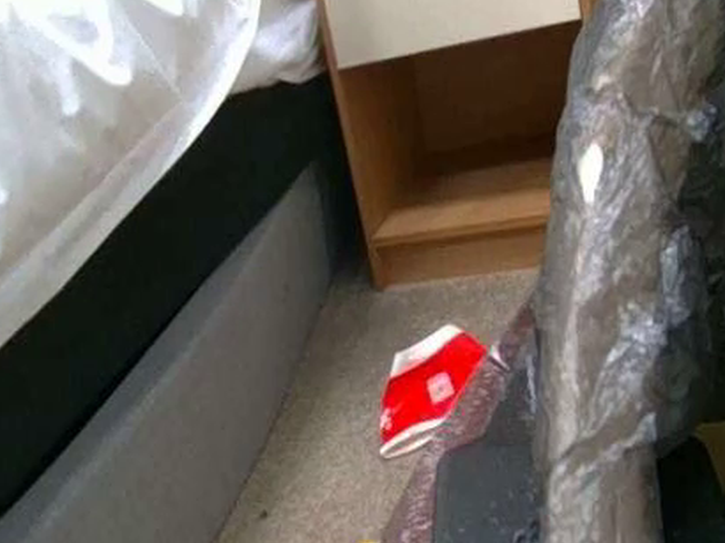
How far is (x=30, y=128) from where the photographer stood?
69.1 centimetres

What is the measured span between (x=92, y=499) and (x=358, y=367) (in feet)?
1.178

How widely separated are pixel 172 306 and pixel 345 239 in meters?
0.406

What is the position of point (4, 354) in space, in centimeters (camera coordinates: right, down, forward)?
(-27.2, 5.0, 70.5)

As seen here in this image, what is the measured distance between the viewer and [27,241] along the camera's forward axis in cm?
68.8

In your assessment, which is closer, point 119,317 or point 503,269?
point 119,317

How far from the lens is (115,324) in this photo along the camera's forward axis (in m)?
0.807

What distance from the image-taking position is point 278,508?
86.8 centimetres

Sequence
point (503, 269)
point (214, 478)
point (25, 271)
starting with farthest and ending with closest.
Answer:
point (503, 269)
point (214, 478)
point (25, 271)

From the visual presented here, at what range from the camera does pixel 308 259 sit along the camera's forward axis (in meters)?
1.087

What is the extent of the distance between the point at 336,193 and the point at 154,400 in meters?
0.452

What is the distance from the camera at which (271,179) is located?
103.3 cm

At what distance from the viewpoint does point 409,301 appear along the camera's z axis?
43.30 inches

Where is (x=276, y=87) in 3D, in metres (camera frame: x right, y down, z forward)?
(-0.097, -0.161, 1.059)

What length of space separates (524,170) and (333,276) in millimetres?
300

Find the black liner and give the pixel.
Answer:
(635, 294)

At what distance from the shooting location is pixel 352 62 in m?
1.161
